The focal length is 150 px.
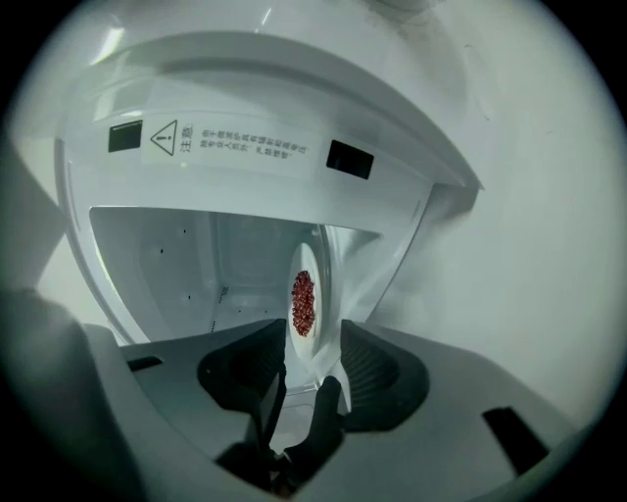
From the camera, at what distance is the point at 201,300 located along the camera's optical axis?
258 millimetres

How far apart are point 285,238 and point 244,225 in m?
0.096

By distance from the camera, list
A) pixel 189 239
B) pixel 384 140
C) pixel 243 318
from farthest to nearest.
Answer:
pixel 243 318, pixel 189 239, pixel 384 140

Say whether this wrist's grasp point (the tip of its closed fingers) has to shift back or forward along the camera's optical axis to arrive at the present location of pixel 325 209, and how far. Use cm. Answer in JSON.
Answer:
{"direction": "back", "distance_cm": 3.7}

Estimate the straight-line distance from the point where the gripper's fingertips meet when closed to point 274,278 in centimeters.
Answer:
30.0

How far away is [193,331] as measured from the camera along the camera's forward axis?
20.9 centimetres

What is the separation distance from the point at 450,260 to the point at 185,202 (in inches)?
5.86

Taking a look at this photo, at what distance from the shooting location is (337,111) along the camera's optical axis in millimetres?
47

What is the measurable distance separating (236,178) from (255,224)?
267mm

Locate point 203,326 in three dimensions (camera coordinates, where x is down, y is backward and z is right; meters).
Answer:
(0.158, -0.241, -0.224)

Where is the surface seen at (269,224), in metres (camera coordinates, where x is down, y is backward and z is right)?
(-0.054, -0.312, -0.094)

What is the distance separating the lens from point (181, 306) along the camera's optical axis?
0.189m

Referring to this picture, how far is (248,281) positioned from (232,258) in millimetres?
82

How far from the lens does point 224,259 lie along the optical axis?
326 mm

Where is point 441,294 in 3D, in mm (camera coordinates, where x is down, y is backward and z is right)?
(30, -77, 84)

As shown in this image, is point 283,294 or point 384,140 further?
point 283,294

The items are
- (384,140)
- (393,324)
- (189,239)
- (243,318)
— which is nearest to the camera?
(384,140)

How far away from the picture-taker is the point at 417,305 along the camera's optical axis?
92mm

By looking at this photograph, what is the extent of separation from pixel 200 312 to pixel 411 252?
36.2 centimetres

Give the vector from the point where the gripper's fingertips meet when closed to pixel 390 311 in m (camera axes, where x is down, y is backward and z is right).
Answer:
(0.001, -0.008, 0.074)

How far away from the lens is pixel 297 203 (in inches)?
2.55

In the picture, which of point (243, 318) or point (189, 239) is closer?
point (189, 239)

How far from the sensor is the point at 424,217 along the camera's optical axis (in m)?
0.096

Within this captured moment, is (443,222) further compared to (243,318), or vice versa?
(243,318)

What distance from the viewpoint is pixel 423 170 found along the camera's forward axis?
69 mm

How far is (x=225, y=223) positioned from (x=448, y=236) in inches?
13.56

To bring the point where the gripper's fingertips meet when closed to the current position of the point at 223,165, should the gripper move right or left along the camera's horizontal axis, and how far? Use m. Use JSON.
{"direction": "left", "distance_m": 0.029}
